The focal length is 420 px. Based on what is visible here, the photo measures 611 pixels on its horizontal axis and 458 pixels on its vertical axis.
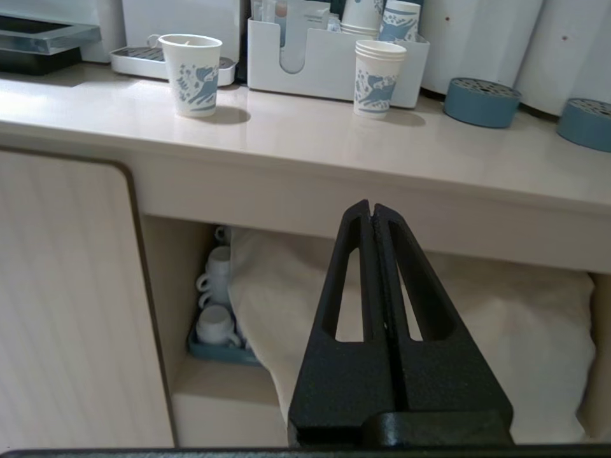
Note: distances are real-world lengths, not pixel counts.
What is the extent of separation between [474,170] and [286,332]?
0.446m

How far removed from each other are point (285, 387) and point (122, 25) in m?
0.673

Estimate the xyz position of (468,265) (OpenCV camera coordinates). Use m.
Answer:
(0.319, 0.070, 0.790)

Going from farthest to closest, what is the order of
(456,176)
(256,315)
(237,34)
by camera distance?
(256,315), (237,34), (456,176)

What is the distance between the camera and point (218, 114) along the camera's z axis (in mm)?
577

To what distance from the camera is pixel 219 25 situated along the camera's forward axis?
704mm

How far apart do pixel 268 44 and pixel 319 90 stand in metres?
0.103

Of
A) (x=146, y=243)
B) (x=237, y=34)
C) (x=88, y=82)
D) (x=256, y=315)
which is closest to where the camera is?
(x=146, y=243)

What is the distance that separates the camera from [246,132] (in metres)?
0.534

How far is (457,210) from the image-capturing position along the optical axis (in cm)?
49.5

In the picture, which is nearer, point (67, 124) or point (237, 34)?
point (67, 124)

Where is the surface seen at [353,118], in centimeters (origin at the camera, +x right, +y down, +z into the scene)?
(7.4, -16.6, 62.3)

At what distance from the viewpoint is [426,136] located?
591 mm

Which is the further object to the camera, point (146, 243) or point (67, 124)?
point (146, 243)

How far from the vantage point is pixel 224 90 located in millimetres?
671

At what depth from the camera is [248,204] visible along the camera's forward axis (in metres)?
0.525

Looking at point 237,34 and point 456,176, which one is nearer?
point 456,176

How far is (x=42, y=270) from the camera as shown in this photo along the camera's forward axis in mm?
606

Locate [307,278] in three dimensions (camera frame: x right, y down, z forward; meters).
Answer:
(0.007, 0.091, 0.782)

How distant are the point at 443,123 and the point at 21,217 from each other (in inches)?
23.98

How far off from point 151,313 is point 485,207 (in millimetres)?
495

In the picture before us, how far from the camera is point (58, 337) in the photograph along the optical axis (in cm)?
68.4

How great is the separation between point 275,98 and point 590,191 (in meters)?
0.465
